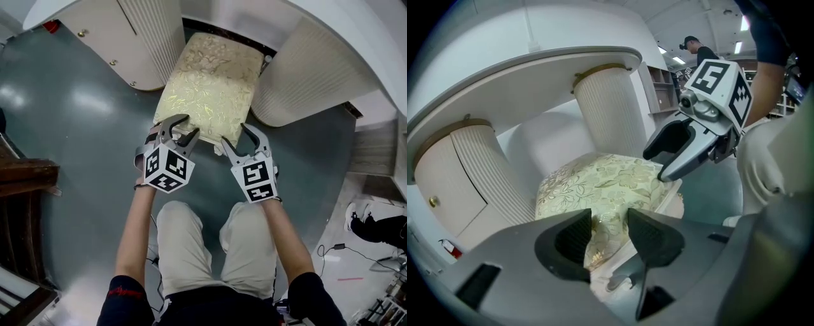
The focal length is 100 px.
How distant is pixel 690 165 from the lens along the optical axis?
4.18 inches

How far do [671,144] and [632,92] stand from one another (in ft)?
1.05

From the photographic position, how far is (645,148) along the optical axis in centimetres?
18.1

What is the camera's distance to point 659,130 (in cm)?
17.3

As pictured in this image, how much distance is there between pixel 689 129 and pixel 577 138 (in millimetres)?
704

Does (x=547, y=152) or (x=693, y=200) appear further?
(x=547, y=152)

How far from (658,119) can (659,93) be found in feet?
1.35

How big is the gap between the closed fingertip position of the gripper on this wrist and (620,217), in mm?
15

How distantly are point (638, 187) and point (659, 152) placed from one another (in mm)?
103

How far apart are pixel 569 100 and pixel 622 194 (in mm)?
699

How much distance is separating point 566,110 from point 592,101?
39.8cm

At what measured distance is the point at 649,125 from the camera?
1.09 metres

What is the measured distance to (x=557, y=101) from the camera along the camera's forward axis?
49.1cm

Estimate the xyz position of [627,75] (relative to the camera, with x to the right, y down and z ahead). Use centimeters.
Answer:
(7.3, -36.6, 32.5)

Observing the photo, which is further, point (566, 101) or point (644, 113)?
point (644, 113)

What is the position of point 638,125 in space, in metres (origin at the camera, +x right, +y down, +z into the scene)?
(0.126, -0.164, 0.410)

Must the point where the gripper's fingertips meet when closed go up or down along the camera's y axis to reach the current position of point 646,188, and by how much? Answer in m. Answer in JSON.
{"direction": "up", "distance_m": 0.020}

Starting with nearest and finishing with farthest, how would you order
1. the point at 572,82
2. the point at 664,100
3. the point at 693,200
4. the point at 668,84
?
the point at 572,82, the point at 693,200, the point at 668,84, the point at 664,100

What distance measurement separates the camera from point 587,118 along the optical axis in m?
0.41

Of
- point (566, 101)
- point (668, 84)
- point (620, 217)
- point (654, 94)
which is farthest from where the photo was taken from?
point (668, 84)

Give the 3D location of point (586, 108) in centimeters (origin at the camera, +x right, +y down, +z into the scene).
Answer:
(-10.1, -22.9, 37.5)

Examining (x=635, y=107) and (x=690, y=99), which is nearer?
(x=690, y=99)

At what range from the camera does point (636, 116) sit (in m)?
0.39

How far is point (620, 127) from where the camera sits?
1.251ft

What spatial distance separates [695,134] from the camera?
106 mm

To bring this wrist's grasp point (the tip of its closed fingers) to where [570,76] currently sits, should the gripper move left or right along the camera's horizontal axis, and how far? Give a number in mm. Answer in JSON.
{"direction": "left", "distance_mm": 158}

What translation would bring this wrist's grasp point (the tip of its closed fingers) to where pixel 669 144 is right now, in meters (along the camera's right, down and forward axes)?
(0.115, -0.089, 0.068)
